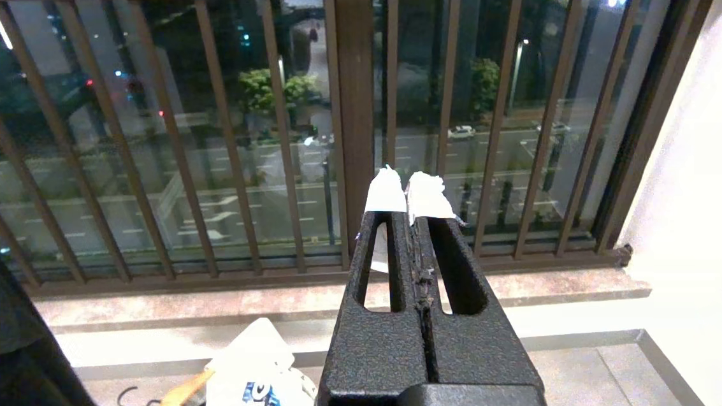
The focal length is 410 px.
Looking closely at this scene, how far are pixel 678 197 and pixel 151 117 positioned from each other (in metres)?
1.282

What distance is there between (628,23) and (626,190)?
0.444m

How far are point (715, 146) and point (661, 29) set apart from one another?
0.963ft

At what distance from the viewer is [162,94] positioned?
2.981 ft

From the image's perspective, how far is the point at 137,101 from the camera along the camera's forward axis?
917mm

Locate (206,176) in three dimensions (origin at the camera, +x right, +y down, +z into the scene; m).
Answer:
(-0.388, -0.069, 1.038)

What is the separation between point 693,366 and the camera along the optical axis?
3.569 ft

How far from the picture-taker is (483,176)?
3.463 ft

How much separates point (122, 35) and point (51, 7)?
0.127 metres

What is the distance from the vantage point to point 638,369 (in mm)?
1223

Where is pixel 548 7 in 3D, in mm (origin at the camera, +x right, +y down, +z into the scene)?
(389, -405, 832)

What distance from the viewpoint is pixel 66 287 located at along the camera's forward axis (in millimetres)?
1175

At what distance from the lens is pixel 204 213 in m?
1.103

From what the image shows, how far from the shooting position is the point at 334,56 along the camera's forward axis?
33.85 inches
